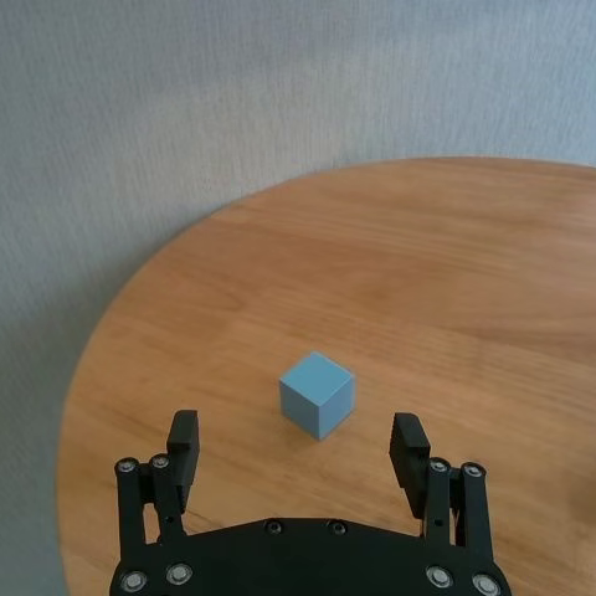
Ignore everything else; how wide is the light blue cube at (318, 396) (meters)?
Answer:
About 0.041 metres.
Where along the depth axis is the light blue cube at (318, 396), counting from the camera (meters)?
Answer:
About 0.258 metres.
